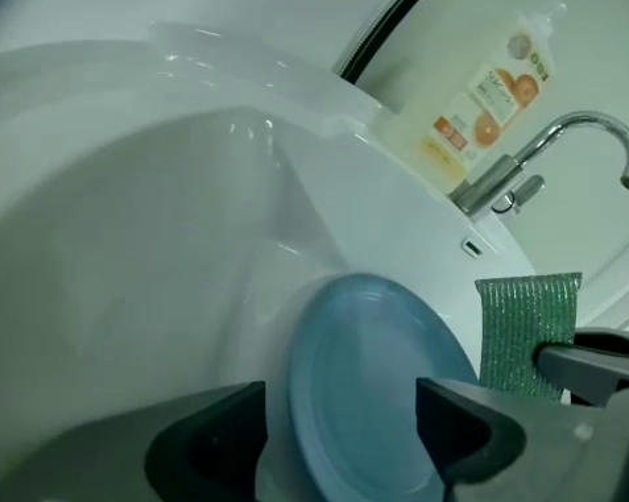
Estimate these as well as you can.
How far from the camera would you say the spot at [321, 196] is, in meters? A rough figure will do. The spot at [321, 196] sits about 0.18 m away.
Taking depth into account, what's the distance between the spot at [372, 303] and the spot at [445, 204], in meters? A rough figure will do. About 0.14 m apart.
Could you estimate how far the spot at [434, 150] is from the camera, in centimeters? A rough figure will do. Estimated at 17 cm.
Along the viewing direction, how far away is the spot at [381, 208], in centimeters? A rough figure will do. The camera is 19 cm from the spot at [381, 208].
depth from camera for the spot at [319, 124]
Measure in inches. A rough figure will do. It's roughly 7 in from the lens.
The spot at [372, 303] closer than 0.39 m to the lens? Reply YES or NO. YES
